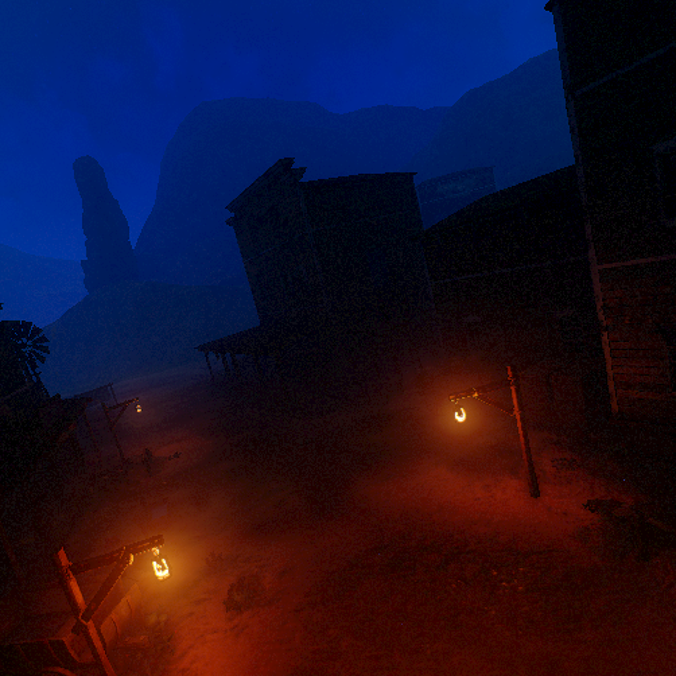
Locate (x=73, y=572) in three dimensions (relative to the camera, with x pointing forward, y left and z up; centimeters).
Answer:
(655, 422, -375)

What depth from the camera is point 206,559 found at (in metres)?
11.2

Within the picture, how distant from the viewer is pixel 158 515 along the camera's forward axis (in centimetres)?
1444

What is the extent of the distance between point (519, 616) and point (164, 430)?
22.7 m

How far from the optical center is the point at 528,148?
256ft

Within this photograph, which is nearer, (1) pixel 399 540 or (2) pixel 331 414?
(1) pixel 399 540

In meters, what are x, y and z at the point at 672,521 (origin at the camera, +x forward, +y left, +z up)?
(8.88, -6.73, -3.72)

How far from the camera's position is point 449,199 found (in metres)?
56.6

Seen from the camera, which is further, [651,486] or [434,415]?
[434,415]

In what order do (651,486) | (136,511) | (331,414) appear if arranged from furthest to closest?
(331,414) → (136,511) → (651,486)

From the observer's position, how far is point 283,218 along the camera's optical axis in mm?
24858

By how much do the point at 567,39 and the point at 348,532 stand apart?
12.7 meters

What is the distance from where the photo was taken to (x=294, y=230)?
2425 centimetres

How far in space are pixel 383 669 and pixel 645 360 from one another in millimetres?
9025

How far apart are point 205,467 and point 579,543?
13973mm

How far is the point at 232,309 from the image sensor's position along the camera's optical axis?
6664 centimetres

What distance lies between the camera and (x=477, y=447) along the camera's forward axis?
14.0 meters

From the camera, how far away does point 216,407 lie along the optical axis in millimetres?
28136

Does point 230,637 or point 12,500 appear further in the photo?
point 12,500

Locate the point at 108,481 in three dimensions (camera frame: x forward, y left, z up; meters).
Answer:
(17.27, 9.55, -5.97)

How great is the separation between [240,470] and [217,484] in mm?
1083

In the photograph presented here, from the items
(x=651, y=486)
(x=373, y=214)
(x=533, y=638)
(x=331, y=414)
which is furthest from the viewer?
(x=373, y=214)

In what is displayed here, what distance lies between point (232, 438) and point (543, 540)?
600 inches
